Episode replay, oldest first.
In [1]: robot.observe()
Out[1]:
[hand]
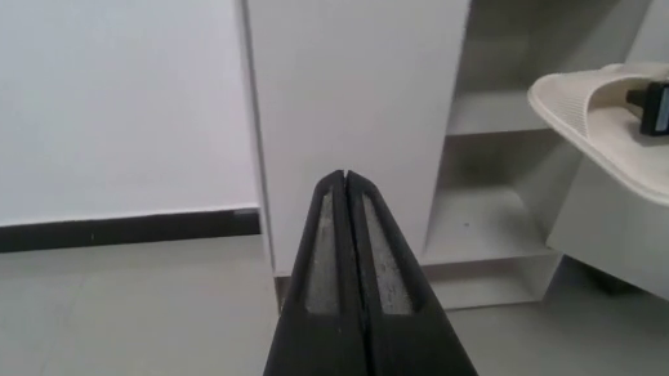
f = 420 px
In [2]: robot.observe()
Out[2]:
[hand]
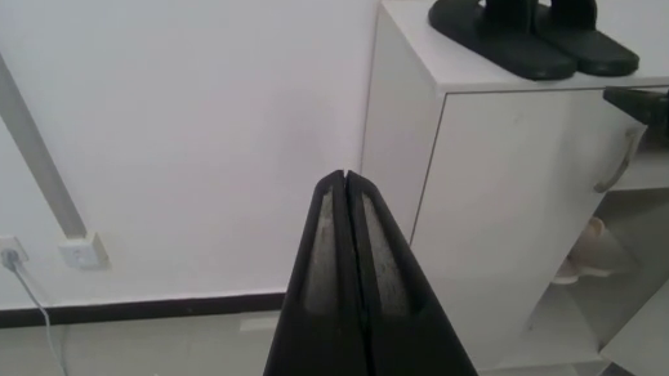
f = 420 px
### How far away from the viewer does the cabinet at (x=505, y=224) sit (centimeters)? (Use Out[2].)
About 45.1 cm.

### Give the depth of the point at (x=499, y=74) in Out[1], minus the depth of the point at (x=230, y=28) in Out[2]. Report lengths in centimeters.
15.3 cm.

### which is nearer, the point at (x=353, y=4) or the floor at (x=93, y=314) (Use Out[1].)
The point at (x=353, y=4).

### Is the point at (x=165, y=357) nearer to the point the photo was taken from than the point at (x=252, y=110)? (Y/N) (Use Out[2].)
N.

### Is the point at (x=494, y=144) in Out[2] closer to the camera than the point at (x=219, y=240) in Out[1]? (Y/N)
Y.

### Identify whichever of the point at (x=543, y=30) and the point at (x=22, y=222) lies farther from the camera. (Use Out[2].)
The point at (x=22, y=222).

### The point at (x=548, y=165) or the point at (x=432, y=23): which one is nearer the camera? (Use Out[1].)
The point at (x=432, y=23).

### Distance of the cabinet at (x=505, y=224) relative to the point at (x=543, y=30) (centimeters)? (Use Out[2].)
About 19.2 cm.

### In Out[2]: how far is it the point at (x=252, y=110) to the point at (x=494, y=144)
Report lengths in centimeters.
About 32.4 cm.

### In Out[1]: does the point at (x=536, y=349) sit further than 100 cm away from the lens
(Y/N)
N.

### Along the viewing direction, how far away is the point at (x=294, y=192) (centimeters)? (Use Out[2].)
About 66.5 cm.

